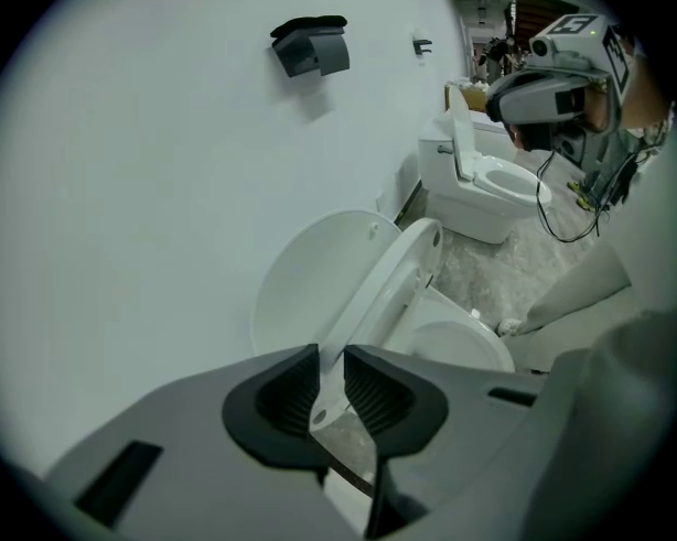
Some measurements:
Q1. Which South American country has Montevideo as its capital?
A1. Uruguay

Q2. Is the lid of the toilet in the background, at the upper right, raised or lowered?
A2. The lid of that toilet is raised.

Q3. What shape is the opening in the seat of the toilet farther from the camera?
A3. Oval

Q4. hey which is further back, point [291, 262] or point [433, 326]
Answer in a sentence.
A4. Point [433, 326] is deeper.

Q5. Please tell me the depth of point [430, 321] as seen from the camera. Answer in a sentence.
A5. The depth is 43.1cm.

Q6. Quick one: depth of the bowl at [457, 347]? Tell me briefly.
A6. Maybe 46.3cm.

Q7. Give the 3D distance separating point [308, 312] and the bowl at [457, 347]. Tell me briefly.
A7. Around 53.5cm.

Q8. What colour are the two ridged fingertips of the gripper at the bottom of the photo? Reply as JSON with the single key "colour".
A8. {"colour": "black"}

